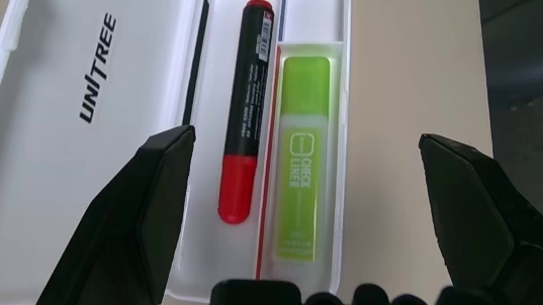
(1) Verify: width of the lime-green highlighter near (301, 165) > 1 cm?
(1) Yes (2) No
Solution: (1)
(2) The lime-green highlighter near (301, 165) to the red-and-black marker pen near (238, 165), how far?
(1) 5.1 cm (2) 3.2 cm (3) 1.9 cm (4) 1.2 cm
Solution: (2)
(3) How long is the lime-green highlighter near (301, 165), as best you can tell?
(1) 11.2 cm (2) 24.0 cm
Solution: (1)
